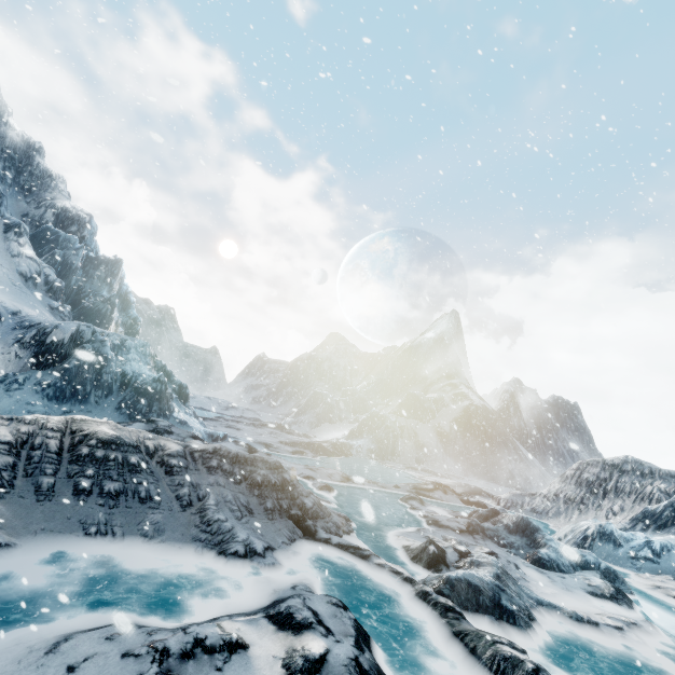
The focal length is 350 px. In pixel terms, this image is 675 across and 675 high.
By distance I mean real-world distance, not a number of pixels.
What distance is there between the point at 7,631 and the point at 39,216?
41.8 m

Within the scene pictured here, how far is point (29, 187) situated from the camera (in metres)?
35.0

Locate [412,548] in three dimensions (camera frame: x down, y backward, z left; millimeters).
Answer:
(5638, -9200, -2001)

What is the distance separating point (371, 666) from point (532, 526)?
1104cm

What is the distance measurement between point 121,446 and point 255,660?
244 inches

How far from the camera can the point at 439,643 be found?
5488mm

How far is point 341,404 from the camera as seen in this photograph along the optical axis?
58.9 meters

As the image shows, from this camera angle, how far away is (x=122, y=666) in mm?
3249

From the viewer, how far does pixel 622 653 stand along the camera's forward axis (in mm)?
6704

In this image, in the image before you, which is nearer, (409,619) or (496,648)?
(496,648)

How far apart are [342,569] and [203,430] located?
15760 mm

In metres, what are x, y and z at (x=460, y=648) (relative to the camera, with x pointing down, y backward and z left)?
(4.78, -5.30, -1.89)

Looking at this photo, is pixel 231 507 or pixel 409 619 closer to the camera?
pixel 409 619

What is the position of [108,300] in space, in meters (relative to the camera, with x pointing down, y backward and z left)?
(-3.43, -32.73, 21.66)

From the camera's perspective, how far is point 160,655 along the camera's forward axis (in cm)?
341

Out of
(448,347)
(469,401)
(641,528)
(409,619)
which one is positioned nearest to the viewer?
(409,619)

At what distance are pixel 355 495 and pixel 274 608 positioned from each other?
508 inches

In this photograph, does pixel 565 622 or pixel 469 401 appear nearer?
pixel 565 622

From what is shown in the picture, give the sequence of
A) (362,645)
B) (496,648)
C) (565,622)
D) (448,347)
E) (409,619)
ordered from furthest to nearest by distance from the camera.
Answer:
(448,347) → (565,622) → (409,619) → (496,648) → (362,645)

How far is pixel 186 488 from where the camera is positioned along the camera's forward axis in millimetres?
8159

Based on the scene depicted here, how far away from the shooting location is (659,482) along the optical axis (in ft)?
67.8

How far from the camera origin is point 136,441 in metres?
9.12

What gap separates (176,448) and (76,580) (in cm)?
442
